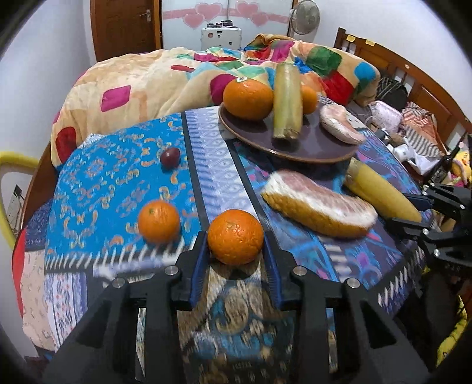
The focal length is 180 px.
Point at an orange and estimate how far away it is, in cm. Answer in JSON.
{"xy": [235, 236], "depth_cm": 10.2}
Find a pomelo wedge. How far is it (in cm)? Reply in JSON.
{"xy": [339, 124], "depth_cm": 19.9}
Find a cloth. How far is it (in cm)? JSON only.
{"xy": [236, 325], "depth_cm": 9.4}
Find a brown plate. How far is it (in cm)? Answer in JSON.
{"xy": [295, 148], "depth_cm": 19.8}
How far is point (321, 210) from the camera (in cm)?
12.8
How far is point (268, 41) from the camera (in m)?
0.78
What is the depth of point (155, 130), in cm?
22.1
